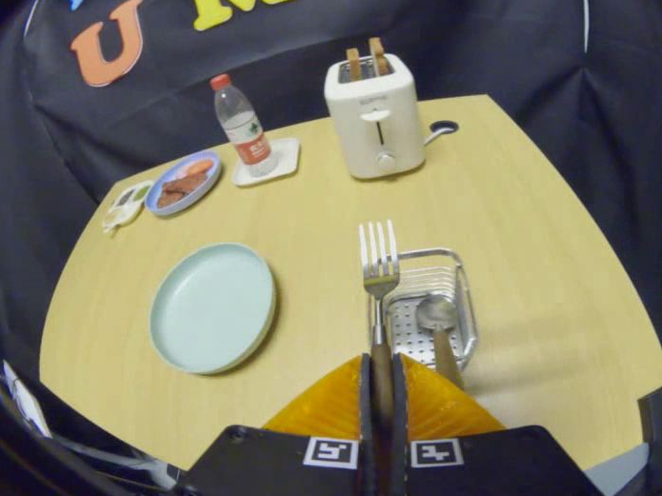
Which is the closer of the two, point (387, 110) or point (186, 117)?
point (387, 110)

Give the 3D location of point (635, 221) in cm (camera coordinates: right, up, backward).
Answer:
(79.2, 6.3, -50.2)

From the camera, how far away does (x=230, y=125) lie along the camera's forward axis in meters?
0.468

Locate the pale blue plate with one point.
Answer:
(211, 307)

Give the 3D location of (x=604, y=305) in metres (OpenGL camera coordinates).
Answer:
(0.291, -0.082, -0.230)

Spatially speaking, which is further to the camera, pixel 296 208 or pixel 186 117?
pixel 186 117

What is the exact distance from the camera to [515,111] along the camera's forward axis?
68.4 cm

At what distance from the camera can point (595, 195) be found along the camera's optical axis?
26.06 inches

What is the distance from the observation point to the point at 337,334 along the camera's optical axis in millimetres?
316

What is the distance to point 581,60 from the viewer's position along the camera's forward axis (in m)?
0.482

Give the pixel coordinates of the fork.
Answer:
[379,268]

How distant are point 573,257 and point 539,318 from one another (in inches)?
4.30

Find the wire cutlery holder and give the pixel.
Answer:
(464, 295)

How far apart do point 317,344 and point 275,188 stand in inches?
13.22

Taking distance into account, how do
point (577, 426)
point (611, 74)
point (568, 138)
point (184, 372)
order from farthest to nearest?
point (568, 138)
point (611, 74)
point (184, 372)
point (577, 426)

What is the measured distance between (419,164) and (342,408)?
0.433 m

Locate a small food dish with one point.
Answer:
(185, 181)

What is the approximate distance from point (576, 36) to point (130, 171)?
1.510 m

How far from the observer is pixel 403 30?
54.7cm

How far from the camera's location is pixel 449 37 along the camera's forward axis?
1.787 ft

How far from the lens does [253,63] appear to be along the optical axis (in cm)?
63.3
